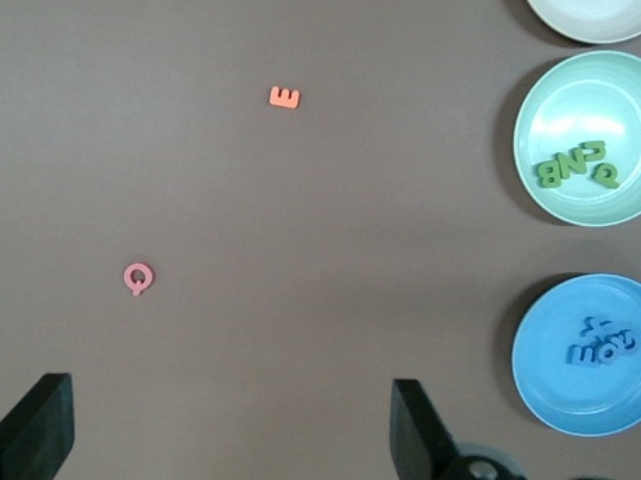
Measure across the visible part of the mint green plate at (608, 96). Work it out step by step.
Physical size ≈ 19.8 cm
Edges: (600, 50), (600, 225)
Apparent size = 225 − 50 = 175 px
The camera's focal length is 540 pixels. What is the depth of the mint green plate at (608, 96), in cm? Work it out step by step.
Depth = focal length × physical size / apparent size = 540 × 19.8 / 175 = 61.1 cm
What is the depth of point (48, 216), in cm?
63.1
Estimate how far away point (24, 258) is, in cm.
63.5
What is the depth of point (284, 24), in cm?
61.5
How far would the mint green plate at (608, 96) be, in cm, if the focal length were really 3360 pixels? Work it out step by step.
Depth = focal length × physical size / apparent size = 3360 × 19.8 / 175 = 380.2 cm
